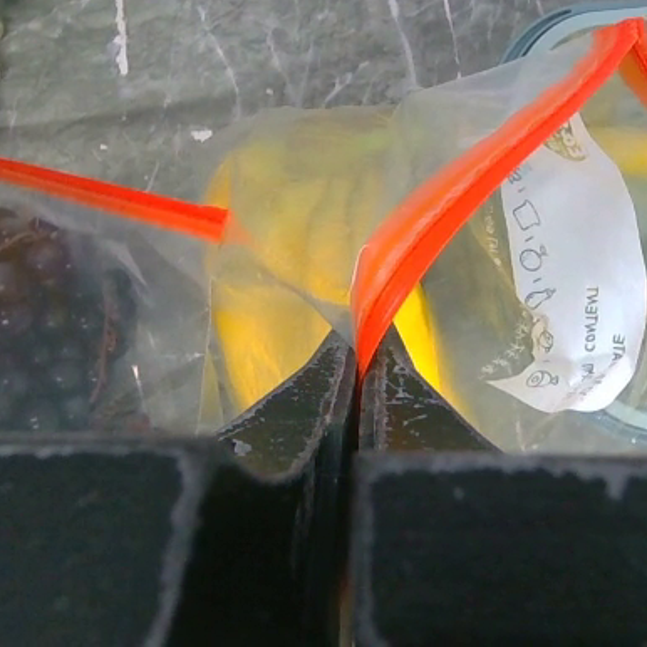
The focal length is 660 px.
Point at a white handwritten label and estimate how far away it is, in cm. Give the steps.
Location: (569, 203)
Edge pixels: (511, 262), (643, 269)
Span in pixels = sqrt((643 - 511)**2 + (269 - 262)**2) = 132 px
Physical span ~ 4.4 cm
Distance from the camera = focal length * physical span / span in pixels = 660 * 4.4 / 132 = 22.0 cm
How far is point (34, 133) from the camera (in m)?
0.41
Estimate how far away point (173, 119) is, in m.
0.43
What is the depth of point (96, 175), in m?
0.42
